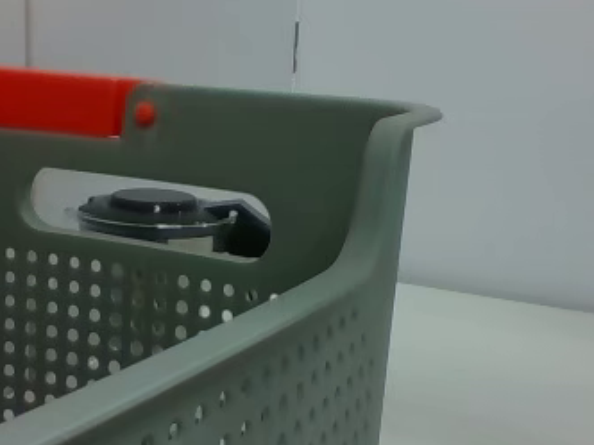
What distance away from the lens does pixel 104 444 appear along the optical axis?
18.9 centimetres

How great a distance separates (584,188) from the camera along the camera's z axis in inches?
34.01

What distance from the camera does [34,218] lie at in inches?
17.48

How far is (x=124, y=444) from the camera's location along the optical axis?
19.5cm

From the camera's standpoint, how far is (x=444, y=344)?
0.764 meters

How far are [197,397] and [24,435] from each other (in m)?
0.058

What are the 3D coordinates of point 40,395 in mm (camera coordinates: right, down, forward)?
(-107, 73, 447)

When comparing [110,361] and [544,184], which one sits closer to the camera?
[110,361]

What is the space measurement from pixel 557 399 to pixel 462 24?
34.6 cm

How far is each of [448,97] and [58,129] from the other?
0.521 m

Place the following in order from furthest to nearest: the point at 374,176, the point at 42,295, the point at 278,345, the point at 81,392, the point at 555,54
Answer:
the point at 555,54, the point at 42,295, the point at 374,176, the point at 278,345, the point at 81,392

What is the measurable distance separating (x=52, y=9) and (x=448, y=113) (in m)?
0.380

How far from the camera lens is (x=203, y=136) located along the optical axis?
1.321 feet

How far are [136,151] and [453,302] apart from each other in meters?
0.502

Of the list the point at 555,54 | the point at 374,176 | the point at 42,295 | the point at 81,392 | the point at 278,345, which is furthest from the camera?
the point at 555,54

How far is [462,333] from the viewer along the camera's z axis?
79.1 cm

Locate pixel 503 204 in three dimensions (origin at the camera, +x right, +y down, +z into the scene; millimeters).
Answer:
(165, -14, 892)

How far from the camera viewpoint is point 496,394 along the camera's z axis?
669 mm

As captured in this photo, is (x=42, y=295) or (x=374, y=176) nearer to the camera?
(x=374, y=176)

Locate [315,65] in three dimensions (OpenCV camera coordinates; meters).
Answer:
(0.016, -0.134, 0.946)

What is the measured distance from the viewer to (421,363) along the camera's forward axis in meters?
0.716

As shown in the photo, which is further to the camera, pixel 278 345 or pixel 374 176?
pixel 374 176

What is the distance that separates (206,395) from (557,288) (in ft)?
2.298
